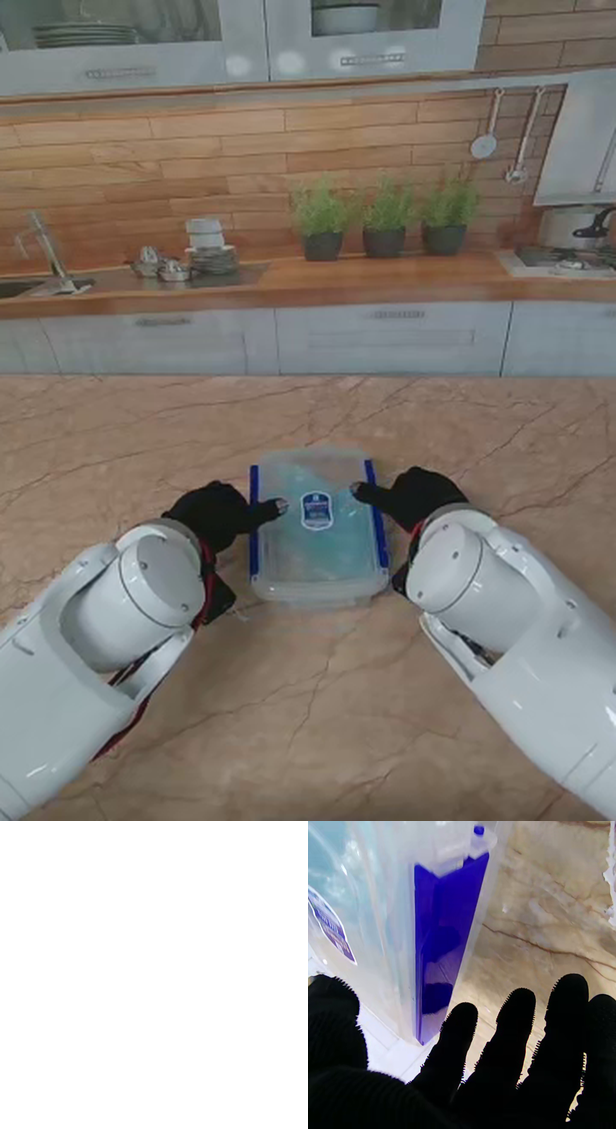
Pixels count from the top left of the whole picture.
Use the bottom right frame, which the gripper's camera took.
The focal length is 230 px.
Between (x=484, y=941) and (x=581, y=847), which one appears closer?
(x=581, y=847)

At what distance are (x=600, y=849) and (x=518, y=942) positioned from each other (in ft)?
0.225

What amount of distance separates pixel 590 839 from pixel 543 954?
66mm

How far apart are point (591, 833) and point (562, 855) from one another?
0.014 m

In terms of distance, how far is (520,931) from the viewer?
146 millimetres

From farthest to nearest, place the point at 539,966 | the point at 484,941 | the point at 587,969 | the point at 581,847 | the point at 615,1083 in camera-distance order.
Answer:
1. the point at 484,941
2. the point at 539,966
3. the point at 587,969
4. the point at 581,847
5. the point at 615,1083

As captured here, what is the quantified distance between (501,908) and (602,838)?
6.4cm

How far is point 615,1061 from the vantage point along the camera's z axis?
79 millimetres

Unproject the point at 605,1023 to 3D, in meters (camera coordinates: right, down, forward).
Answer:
(0.053, 0.018, 0.084)

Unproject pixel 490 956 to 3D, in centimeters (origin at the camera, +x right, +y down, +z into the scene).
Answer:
(2.2, -1.4, 18.0)

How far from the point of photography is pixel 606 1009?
3.38 inches

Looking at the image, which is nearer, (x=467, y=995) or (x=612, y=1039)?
(x=612, y=1039)

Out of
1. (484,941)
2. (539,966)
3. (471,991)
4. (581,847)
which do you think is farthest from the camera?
(471,991)

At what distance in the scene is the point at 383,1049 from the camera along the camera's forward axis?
0.433 m

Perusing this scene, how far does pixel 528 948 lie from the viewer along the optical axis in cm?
15.0

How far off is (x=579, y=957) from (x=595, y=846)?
56mm

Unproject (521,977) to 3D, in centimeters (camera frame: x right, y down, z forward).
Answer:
(4.4, 0.2, 17.1)

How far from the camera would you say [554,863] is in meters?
0.108

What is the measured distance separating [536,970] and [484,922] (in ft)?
0.160

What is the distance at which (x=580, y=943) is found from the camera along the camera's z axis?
0.123 meters

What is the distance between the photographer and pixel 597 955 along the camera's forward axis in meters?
0.121

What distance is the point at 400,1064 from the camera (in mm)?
425
